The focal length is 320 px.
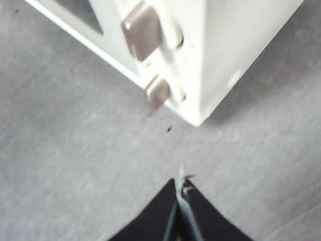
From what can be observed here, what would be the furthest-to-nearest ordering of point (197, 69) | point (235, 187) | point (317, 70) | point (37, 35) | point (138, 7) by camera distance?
point (37, 35) > point (317, 70) > point (235, 187) > point (197, 69) > point (138, 7)

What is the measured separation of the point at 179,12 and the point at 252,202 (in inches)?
7.83

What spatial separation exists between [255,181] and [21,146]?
0.222 metres

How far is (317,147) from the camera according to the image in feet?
0.971

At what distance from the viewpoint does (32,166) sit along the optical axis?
0.312 m

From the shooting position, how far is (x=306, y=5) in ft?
1.137

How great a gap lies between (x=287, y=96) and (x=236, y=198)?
0.374ft

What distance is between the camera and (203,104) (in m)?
0.232

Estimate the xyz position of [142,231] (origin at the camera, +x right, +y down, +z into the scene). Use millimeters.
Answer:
(-5, 30, 87)

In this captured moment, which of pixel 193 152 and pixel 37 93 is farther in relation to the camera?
pixel 37 93

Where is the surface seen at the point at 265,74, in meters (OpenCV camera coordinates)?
(0.107, -0.046, 0.324)

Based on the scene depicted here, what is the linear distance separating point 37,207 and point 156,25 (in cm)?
21.5

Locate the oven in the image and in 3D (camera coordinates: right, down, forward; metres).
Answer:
(218,17), at (0.026, -0.047, 0.146)

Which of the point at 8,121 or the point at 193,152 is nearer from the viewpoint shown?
the point at 193,152

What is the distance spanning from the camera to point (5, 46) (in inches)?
14.05

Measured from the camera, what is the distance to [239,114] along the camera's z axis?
12.32 inches

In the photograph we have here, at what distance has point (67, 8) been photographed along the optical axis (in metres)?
0.276

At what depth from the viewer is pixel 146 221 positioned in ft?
0.304
